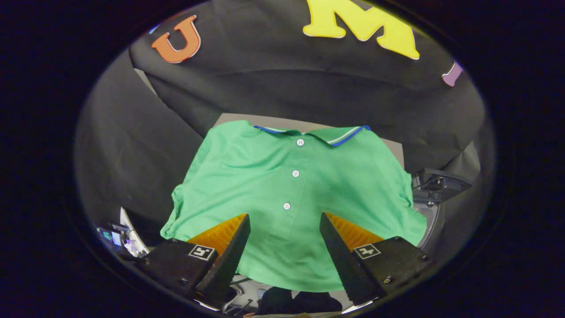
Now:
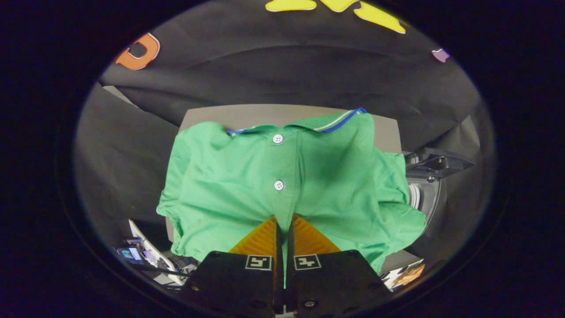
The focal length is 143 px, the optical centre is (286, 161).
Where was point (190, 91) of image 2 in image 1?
[215, 99]
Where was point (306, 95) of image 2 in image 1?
[322, 120]
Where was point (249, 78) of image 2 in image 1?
[273, 97]
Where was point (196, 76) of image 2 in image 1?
[224, 85]
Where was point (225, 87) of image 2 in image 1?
[249, 101]
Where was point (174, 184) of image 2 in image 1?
[190, 170]
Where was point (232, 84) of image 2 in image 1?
[257, 100]
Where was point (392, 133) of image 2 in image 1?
[396, 153]
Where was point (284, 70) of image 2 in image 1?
[306, 95]
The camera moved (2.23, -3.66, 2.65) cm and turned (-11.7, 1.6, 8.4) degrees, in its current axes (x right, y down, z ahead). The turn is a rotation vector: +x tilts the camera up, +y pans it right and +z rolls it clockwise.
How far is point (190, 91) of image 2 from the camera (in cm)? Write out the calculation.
In image 1: (215, 99)
Lens distortion: too large to triangulate
Depth by eye ~ 46.6 cm
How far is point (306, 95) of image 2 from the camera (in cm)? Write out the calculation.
In image 1: (322, 120)
Lens distortion: too large to triangulate
Depth by eye ~ 60.7 cm
